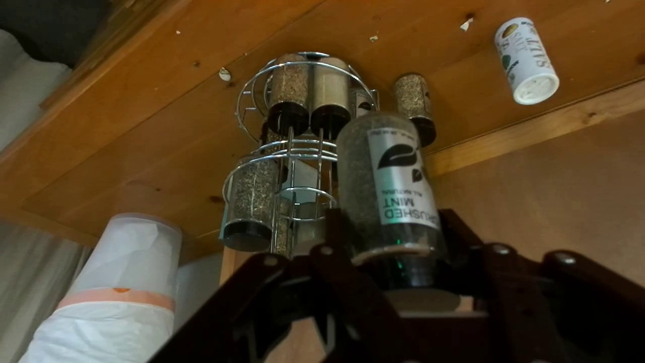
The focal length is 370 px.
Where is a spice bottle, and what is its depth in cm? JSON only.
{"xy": [287, 116], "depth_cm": 37.5}
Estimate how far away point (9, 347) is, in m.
1.088
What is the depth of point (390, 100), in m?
0.502
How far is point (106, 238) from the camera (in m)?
0.772
